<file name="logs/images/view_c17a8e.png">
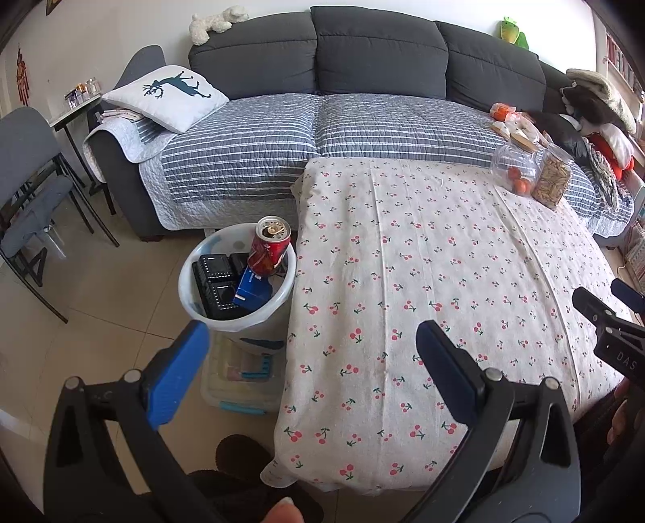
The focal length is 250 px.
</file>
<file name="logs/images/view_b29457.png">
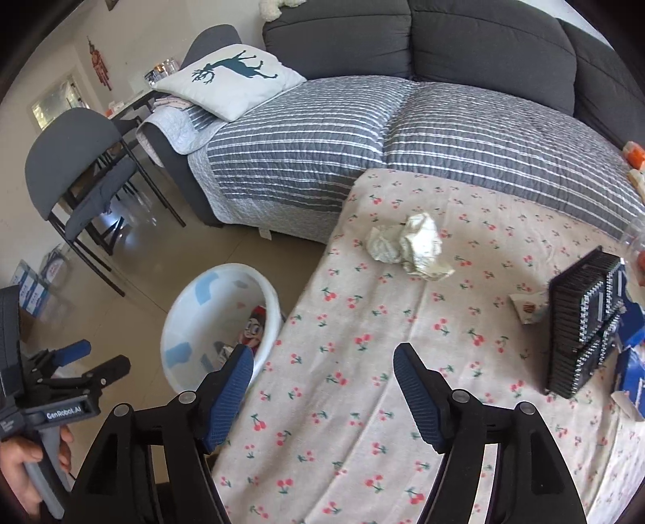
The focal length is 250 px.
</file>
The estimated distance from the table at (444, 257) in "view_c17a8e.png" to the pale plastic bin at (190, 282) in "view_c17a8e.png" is 0.39 m.
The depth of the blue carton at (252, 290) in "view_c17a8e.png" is 0.35 m.
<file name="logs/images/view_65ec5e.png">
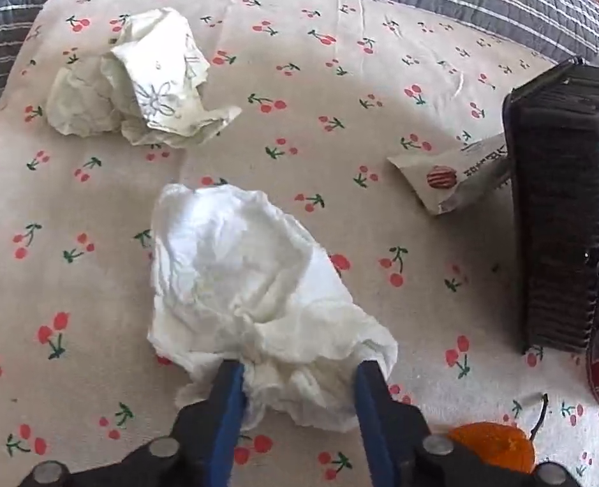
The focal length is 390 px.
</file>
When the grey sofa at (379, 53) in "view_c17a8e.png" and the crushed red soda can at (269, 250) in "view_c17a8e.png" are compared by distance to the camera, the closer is the crushed red soda can.
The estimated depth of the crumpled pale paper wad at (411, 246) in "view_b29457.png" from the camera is 0.21 m.
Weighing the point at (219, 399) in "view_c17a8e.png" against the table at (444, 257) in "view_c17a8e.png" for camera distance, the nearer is the table at (444, 257) in "view_c17a8e.png".
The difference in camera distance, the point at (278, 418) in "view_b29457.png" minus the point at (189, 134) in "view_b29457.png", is -0.36 m.
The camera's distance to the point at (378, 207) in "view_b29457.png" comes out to 0.32 m.
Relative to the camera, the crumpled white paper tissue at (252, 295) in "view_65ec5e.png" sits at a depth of 0.12 m.
